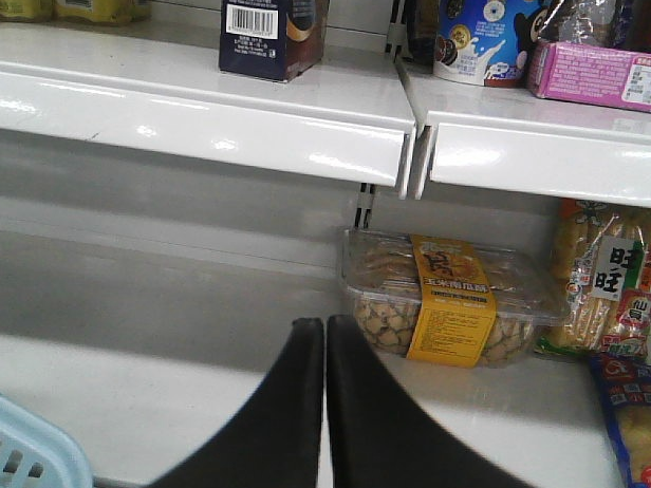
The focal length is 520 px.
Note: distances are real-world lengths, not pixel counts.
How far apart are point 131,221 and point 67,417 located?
12.00 inches

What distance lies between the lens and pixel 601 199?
25.1 centimetres

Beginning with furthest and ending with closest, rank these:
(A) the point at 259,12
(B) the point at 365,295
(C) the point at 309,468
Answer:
(B) the point at 365,295
(A) the point at 259,12
(C) the point at 309,468

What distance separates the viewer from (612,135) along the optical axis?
251 millimetres

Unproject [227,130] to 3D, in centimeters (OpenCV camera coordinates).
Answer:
(-5.1, -5.9, 26.8)

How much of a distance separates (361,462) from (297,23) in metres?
0.338

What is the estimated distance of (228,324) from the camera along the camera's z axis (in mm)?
598

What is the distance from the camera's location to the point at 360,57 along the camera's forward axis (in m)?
0.514

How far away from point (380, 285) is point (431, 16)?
26.7 cm

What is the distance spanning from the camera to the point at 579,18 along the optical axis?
0.419 m

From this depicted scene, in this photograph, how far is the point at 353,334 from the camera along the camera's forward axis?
10.7cm

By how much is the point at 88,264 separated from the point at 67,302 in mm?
86

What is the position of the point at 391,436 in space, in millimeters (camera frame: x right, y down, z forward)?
(9, 26, 71)

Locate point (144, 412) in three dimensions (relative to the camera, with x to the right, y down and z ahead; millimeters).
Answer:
(-162, 151, 471)

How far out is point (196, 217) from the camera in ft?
2.259

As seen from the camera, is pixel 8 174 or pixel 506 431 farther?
pixel 8 174

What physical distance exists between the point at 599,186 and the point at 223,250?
0.531 m

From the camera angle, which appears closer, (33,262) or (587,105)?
(587,105)

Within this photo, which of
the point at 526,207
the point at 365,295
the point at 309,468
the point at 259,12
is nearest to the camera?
the point at 309,468

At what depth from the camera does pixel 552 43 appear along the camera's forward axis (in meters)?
0.336

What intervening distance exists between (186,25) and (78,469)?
17.53 inches

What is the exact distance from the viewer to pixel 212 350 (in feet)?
1.823

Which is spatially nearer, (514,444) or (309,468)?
(309,468)
